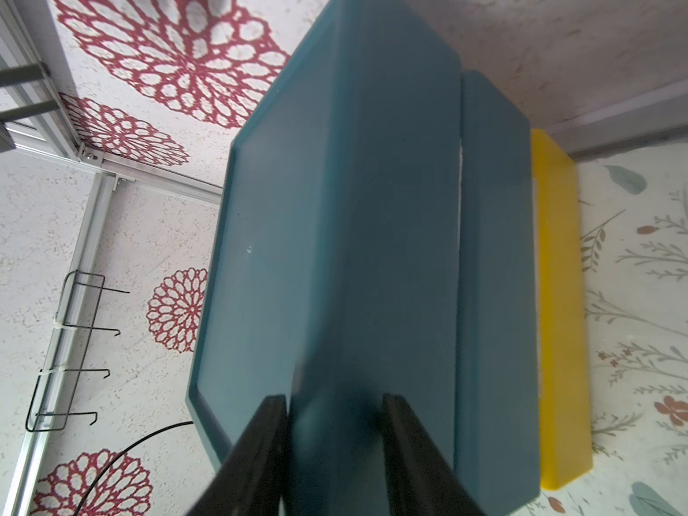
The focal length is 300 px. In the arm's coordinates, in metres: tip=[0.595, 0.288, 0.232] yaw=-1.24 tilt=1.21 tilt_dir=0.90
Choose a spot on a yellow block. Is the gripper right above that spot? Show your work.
Yellow block: at (564, 369)
Where the gripper would land: (335, 415)
Offset right in the picture ~ 0.011 m
Offset up in the picture ~ 0.020 m
Picture right, in the arm's axes = (cos(yaw), sin(yaw)) = (cos(-1.24), sin(-1.24)) = (0.325, -0.946)
Picture up, in the arm's axes = (-sin(yaw), cos(yaw)) = (0.946, 0.325)
Move = offset right * picture right + offset up * picture up = 0.011 * (0.325, -0.946) + 0.020 * (0.946, 0.325) = (0.022, -0.004) m
Target = tip + move = (0.595, 0.288) + (0.022, -0.004) = (0.617, 0.284) m
Distance to move = sqrt(0.022**2 + (-0.004)**2) = 0.022 m
Lined up (within 0.02 m)? 0.022 >= 0.02, so no
